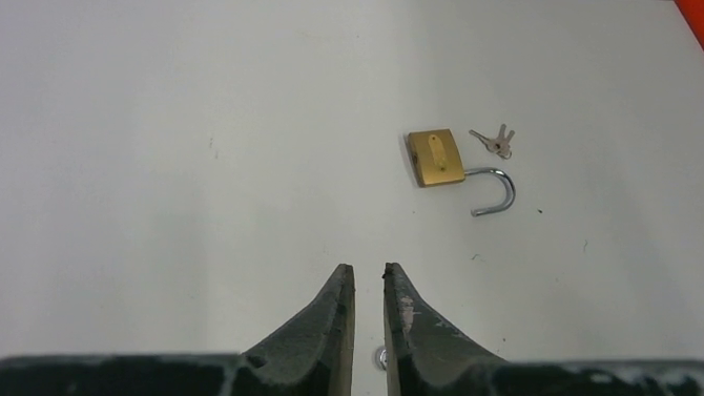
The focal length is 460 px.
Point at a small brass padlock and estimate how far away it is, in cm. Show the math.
Pixel: (434, 153)
Edges: (429, 131), (443, 184)
Size in the image = √((443 − 429)² + (184 − 131)²) = 55 px
True size ≈ 6.5 cm
Distance = focal length × true size / size in the image = 460 × 6.5 / 55 = 54.4 cm
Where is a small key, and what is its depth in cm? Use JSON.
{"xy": [496, 145], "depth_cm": 55.0}
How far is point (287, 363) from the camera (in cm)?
7.4
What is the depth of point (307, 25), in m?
0.57
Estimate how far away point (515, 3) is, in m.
0.66
